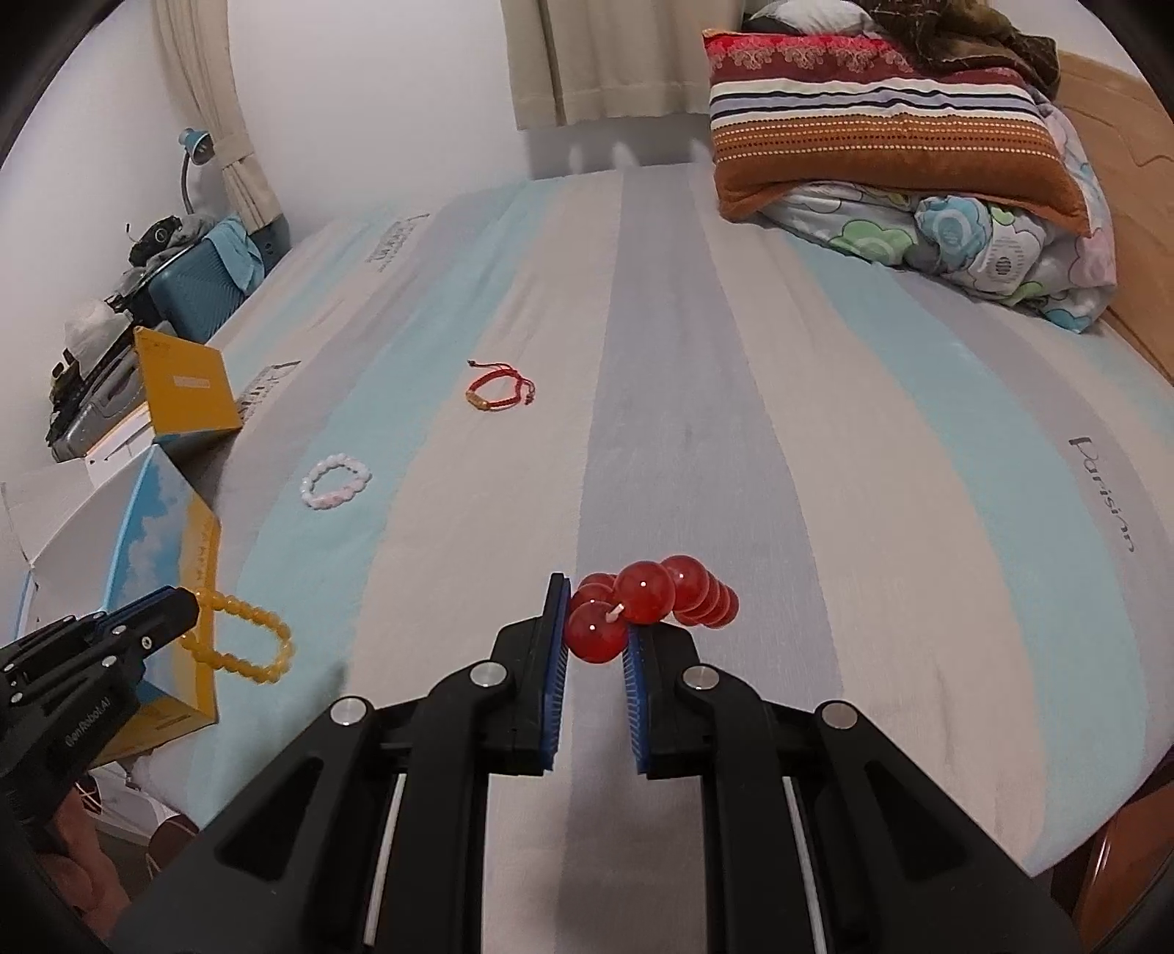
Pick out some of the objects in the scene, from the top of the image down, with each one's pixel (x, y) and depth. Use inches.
- red string bracelet: [524, 388], 16.3 in
- white bead bracelet: [347, 492], 13.4 in

